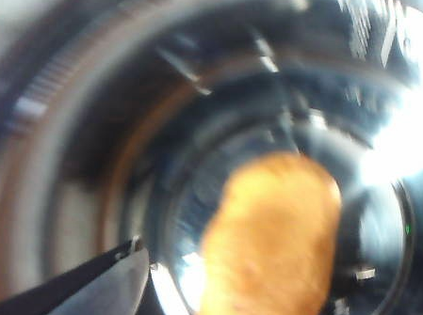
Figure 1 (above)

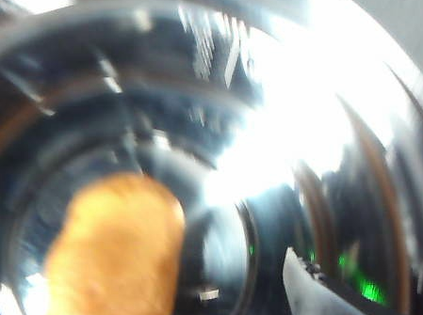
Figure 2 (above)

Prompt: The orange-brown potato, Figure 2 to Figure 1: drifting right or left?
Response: right

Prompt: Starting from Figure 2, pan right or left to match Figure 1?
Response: left

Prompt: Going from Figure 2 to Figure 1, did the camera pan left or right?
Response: left

